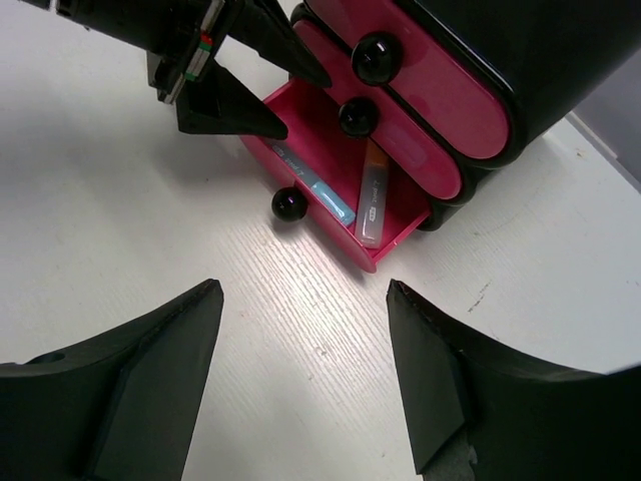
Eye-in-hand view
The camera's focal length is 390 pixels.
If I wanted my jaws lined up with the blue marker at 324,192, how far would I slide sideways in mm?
right: 8 millimetres
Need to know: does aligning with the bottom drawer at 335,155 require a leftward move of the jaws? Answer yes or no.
no
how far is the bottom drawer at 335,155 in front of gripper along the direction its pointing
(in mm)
217 millimetres
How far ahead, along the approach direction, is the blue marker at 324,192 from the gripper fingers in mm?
169 millimetres
